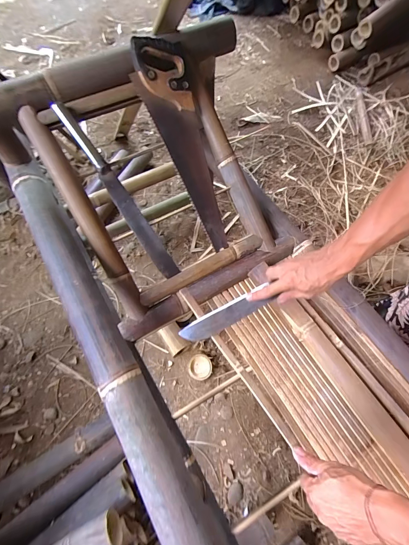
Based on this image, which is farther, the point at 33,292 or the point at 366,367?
the point at 33,292

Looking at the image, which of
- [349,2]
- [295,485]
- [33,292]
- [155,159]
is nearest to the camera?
[295,485]

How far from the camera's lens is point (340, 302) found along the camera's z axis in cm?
68.1

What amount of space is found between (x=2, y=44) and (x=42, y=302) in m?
1.530

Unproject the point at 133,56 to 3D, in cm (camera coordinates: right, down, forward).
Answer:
(-14.5, -44.4, 59.8)

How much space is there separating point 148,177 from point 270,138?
77.1 centimetres

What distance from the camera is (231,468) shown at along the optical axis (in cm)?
80.8

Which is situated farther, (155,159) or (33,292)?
(155,159)

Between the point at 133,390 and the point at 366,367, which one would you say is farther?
the point at 366,367

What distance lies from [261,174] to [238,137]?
0.807 feet

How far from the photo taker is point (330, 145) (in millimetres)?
1376

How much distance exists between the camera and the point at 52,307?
0.999 m

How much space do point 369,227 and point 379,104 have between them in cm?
149.5

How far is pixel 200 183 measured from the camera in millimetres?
689

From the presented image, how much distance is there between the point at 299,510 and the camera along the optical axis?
768 millimetres

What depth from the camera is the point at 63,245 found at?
1.881 feet

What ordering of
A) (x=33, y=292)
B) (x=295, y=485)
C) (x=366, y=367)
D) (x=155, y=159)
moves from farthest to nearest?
(x=155, y=159) > (x=33, y=292) > (x=366, y=367) > (x=295, y=485)

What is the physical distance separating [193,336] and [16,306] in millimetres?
772

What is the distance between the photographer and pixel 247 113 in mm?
1455

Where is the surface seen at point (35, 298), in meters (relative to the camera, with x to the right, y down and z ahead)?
(-0.581, 0.089, 0.996)

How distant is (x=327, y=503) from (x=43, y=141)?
761 millimetres

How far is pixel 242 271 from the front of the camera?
0.714 m

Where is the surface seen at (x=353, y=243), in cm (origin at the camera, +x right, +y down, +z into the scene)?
(21.3, -4.2, 41.1)
